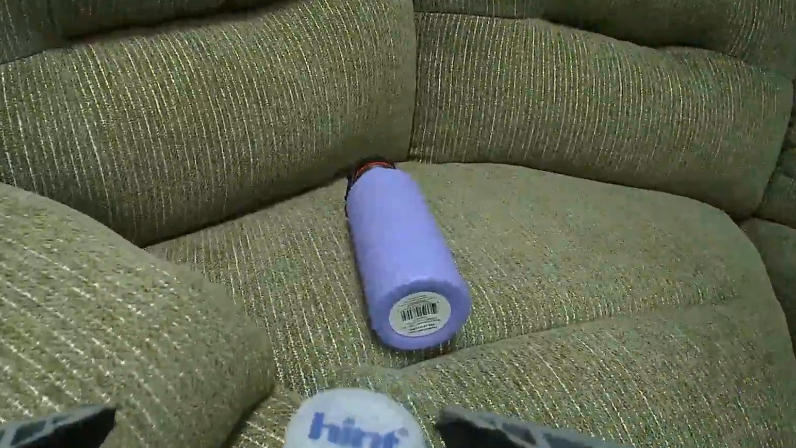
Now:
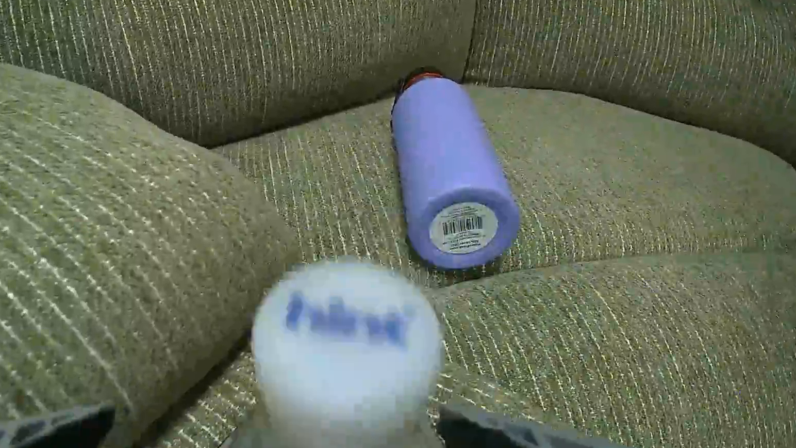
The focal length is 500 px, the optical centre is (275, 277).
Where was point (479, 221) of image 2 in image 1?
[433, 307]
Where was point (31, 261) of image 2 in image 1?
[33, 400]
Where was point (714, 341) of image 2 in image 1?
[658, 399]
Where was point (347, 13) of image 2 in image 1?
[298, 108]
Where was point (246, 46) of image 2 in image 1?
[206, 143]
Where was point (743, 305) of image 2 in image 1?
[683, 361]
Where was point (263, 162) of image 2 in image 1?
[227, 252]
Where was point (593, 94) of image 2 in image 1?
[528, 164]
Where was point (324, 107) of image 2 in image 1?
[281, 193]
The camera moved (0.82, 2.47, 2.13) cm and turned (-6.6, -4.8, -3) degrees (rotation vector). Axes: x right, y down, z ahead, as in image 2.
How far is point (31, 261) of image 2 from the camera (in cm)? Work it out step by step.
Match in image 1: (33, 400)
Lens distortion: too large to triangulate
Depth by eye: about 16.4 cm
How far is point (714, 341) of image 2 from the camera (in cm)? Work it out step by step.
Match in image 1: (658, 399)
Lens distortion: too large to triangulate
Depth by eye: about 30.7 cm
